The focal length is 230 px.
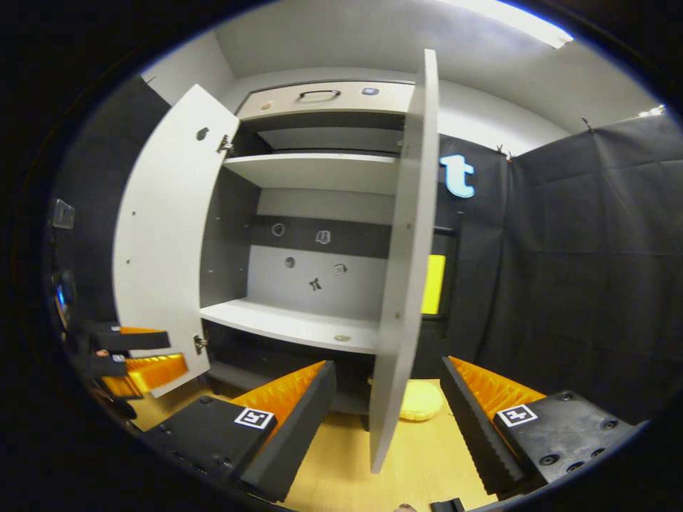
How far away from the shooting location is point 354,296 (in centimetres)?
69.0

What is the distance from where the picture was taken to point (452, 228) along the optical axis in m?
1.015

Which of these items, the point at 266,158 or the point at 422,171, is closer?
the point at 422,171

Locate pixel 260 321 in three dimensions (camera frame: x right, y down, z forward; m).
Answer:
(-0.211, 0.183, 0.527)

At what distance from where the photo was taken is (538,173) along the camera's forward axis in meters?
0.768

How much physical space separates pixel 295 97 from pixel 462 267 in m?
1.080

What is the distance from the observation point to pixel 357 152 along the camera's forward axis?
735mm

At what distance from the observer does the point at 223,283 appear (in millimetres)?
625

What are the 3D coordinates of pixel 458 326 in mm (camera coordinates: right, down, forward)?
(588, 417, 1001)

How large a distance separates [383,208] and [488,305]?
836mm

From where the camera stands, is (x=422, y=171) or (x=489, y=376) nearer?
(x=489, y=376)

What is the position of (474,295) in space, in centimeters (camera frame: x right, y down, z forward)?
(67.0, 22.9, 99.4)

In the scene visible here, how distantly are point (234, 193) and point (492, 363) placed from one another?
138.8 centimetres

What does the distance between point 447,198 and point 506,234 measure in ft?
1.292

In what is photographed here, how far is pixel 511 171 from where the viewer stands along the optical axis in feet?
3.171

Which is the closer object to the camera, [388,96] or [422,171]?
[422,171]

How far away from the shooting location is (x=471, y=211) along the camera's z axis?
1.007 meters

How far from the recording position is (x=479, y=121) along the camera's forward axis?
3.674 ft

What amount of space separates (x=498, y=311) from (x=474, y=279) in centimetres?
24.0

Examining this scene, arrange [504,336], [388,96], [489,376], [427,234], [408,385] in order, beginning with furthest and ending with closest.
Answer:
[504,336] > [408,385] > [388,96] > [427,234] > [489,376]

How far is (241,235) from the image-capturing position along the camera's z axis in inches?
27.39

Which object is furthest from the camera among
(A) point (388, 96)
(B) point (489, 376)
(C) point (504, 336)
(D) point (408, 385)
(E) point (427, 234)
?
(C) point (504, 336)

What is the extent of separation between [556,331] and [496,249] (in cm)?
58.5
